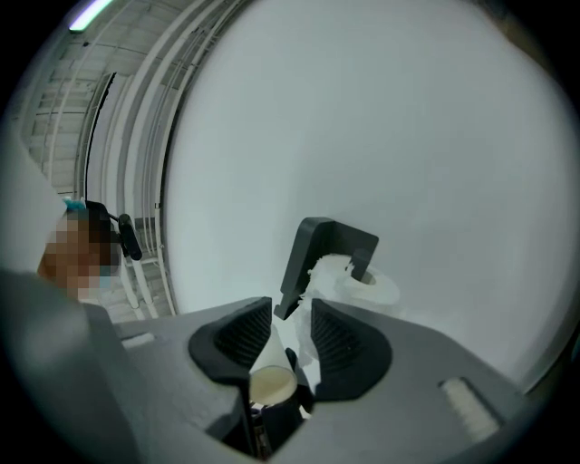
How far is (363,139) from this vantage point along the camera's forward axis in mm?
193

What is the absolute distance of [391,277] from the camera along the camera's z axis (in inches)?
7.38

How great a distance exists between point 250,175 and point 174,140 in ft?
4.454

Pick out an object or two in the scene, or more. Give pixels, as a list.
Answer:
- holder [331, 242]

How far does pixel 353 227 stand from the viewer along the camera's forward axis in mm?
211

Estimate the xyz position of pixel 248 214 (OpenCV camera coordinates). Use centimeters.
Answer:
(-11.0, -4.3, 36.2)

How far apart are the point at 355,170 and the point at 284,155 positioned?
159 mm

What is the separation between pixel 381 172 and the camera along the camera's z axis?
186 millimetres

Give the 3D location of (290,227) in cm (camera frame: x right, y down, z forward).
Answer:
(0.2, -0.5, 28.9)

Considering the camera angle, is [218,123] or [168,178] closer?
[218,123]

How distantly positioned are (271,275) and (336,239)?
192 mm

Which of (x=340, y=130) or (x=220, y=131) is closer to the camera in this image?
(x=340, y=130)

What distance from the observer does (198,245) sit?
1.939ft

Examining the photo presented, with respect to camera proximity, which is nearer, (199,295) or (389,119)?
(389,119)

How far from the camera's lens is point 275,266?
321 millimetres

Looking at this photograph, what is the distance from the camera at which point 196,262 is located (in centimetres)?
63.9

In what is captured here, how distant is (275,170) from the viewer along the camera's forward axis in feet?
0.985

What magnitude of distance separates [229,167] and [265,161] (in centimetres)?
16.2
